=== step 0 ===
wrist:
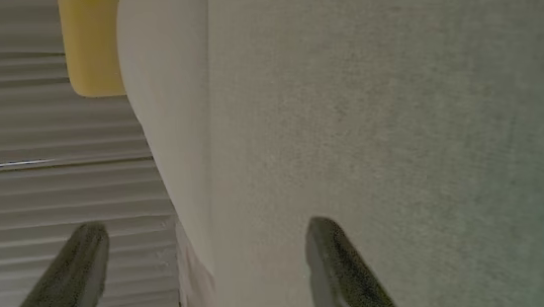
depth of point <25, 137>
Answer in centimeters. The depth is 355 centimetres.
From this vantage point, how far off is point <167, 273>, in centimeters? 416 centimetres.
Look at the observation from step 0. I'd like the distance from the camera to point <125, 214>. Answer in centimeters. Its depth is about 392 centimetres.
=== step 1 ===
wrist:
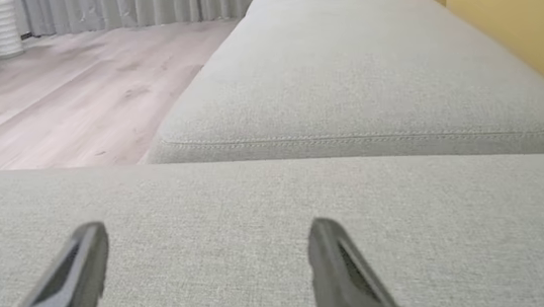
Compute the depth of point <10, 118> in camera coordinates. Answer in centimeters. I'd say 195 centimetres.
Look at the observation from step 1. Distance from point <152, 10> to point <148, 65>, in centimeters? It's about 138 centimetres.
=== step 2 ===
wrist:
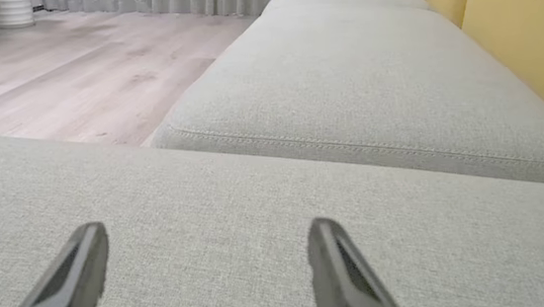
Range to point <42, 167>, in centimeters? Depth: 41 centimetres.
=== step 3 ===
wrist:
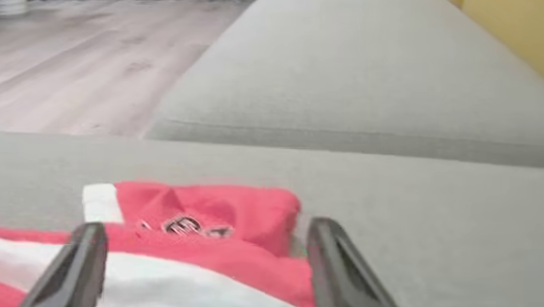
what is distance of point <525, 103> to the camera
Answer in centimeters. 65 centimetres or so.
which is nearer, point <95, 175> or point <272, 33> Point <95, 175>, it seems.
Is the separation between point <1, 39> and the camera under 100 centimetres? no
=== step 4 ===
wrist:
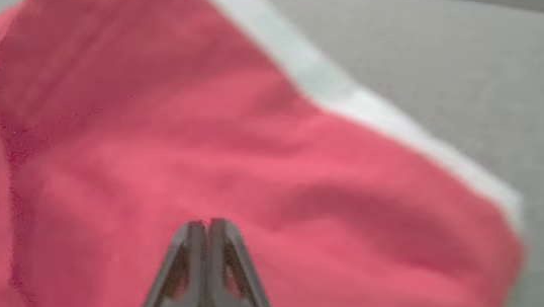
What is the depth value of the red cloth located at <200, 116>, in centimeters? Its depth is about 14 centimetres.
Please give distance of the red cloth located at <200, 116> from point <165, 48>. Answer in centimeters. That's roughly 2 centimetres.
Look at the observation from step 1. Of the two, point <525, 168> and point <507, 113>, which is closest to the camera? Point <525, 168>, by the look of it.
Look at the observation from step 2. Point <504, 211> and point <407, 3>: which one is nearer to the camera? Should be point <504, 211>.
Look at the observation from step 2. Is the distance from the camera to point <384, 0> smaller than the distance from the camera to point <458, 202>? no
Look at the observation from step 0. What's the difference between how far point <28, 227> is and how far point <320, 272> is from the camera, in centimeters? Just about 362 centimetres.
